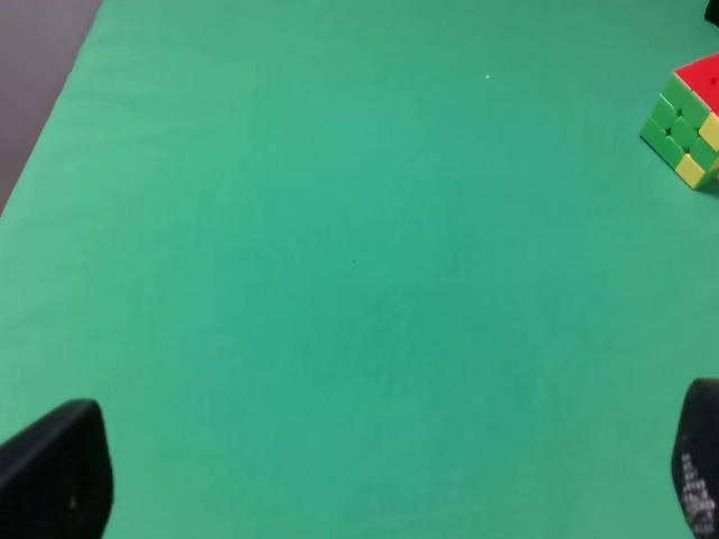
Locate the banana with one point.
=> I don't see any banana in this image.
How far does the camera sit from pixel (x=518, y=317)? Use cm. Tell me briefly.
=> I'd say 38.7 centimeters.
